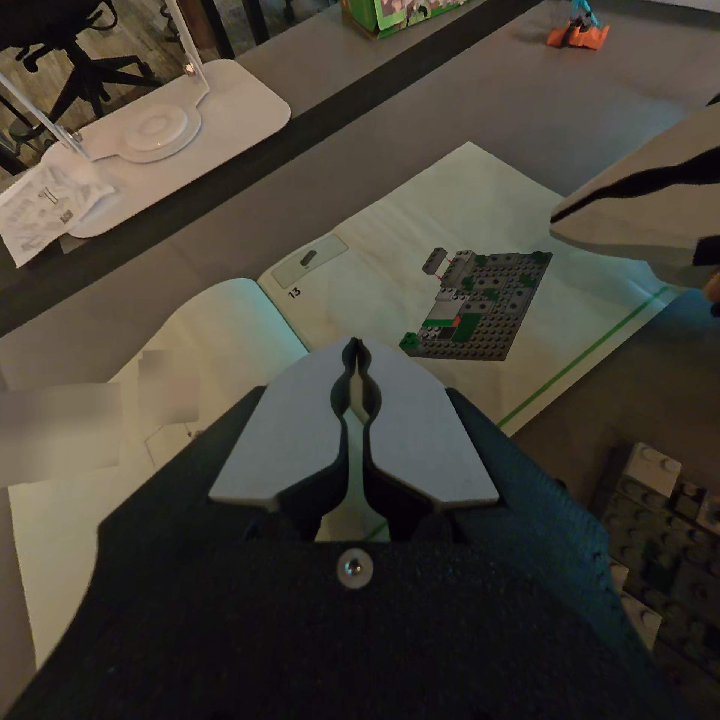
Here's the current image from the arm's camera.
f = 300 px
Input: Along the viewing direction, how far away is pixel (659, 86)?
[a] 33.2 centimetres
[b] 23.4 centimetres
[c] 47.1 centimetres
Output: [b]
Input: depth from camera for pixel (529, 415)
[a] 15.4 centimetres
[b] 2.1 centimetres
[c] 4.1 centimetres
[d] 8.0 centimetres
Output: [a]
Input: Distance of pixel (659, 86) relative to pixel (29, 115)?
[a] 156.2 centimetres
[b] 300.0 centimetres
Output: [b]
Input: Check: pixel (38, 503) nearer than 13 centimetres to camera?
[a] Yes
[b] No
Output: [b]
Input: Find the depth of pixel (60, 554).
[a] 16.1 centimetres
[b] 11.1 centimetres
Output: [a]
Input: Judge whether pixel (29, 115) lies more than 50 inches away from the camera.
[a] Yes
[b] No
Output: [a]
